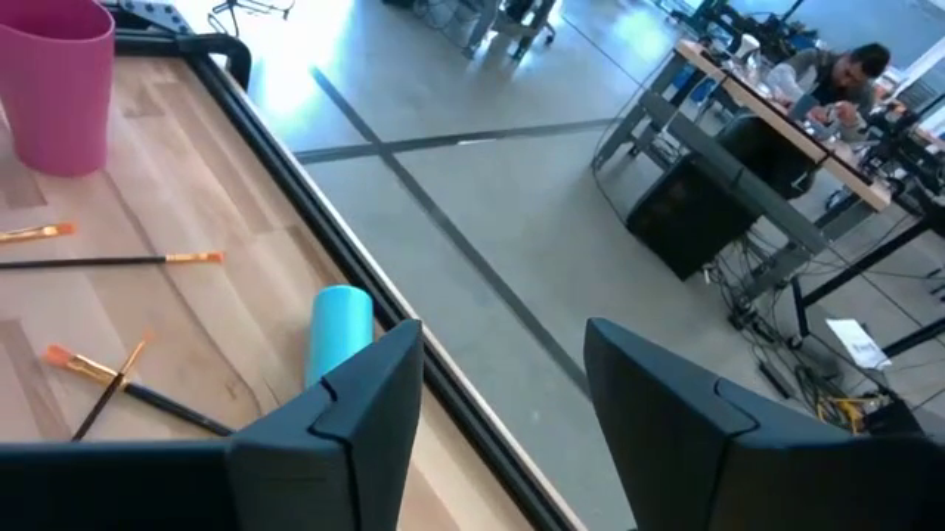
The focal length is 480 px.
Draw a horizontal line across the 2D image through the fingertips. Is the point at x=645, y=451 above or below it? below
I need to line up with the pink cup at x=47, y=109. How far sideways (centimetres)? 32.5 centimetres to the left
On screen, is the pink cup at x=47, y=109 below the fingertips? no
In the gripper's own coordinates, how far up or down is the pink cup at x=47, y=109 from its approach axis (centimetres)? 3.7 centimetres up
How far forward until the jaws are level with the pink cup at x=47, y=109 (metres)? approx. 0.275 metres
